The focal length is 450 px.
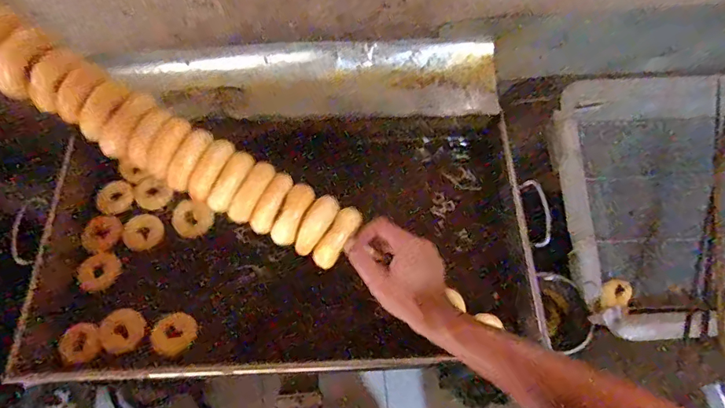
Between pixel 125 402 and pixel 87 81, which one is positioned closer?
pixel 87 81

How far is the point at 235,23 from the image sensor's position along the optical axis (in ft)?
2.682

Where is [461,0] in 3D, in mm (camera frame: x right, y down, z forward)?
(189, -387, 857)

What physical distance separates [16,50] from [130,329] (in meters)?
0.529

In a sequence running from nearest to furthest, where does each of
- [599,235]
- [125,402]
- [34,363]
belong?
[34,363]
[599,235]
[125,402]

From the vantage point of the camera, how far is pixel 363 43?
0.883 metres

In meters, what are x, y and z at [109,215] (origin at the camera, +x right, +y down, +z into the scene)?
(-0.495, 0.023, 0.886)

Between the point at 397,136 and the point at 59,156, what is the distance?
2.144 feet

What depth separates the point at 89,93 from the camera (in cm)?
46.4

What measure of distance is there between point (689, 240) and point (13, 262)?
1.213 meters

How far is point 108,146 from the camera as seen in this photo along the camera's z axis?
0.484 metres

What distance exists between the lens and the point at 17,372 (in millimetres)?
707

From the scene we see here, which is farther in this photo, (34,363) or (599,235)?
(599,235)

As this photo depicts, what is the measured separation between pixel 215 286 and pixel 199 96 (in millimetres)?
387

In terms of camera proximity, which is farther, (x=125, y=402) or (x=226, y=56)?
(x=125, y=402)

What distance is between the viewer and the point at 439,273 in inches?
20.45

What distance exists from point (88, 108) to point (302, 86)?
509mm

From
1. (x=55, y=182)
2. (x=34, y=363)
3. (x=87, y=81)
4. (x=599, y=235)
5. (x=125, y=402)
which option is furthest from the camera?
(x=125, y=402)

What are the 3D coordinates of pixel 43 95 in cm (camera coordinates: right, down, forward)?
(-32.7, -11.1, 46.3)

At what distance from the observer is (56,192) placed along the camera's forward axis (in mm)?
835

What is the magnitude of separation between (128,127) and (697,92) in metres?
0.992

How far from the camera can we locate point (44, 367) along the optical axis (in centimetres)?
73.4

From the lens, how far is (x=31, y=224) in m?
0.787
